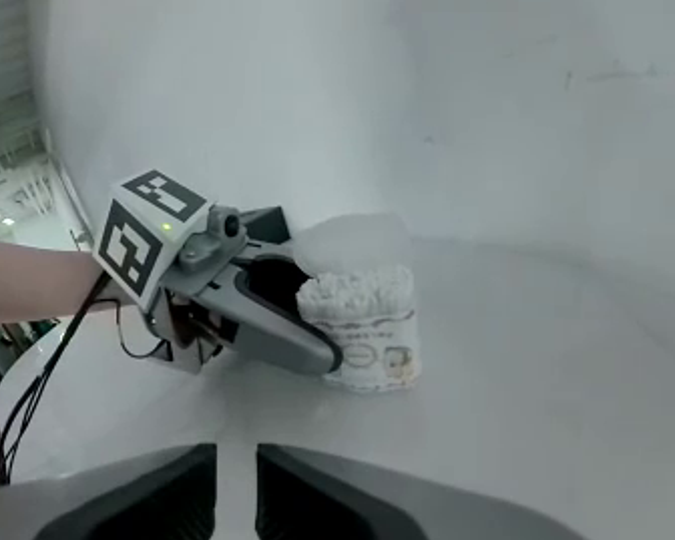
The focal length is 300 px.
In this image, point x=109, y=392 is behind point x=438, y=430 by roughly 3.3in.
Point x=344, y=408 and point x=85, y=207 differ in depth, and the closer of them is point x=344, y=408.
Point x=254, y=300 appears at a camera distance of 7.5in.
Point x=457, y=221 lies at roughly 15.5in from the camera.
